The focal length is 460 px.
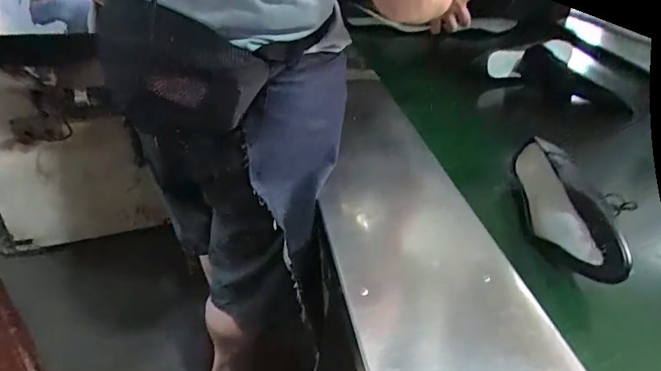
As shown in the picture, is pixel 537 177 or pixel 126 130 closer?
pixel 537 177

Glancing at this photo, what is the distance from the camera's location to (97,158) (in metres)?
1.191

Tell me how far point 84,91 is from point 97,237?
56.8 centimetres

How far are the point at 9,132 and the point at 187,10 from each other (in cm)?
87.1

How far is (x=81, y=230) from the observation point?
137.1cm

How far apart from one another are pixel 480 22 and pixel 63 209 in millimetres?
1367

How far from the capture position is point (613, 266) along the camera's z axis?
569 mm

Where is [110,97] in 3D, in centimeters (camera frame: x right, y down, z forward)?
(-46.8, -18.7, 97.3)

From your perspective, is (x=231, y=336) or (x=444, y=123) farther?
(x=444, y=123)

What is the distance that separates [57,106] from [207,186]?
0.562 meters

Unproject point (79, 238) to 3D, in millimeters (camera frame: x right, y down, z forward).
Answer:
(-764, 163, 1390)

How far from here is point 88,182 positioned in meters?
1.249

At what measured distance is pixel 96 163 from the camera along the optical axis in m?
1.202

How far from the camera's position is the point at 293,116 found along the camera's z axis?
0.609 metres

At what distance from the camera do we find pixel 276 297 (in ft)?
2.796

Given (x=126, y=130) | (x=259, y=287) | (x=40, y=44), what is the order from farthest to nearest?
1. (x=126, y=130)
2. (x=40, y=44)
3. (x=259, y=287)

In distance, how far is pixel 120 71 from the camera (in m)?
0.913

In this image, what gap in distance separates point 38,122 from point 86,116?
0.458 feet

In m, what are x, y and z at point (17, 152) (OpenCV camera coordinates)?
(-0.809, -0.086, 1.180)

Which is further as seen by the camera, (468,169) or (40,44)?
(468,169)

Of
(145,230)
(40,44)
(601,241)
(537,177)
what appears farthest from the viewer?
(145,230)

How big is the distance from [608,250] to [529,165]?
229 mm

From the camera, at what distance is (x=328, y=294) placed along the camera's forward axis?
2.690ft
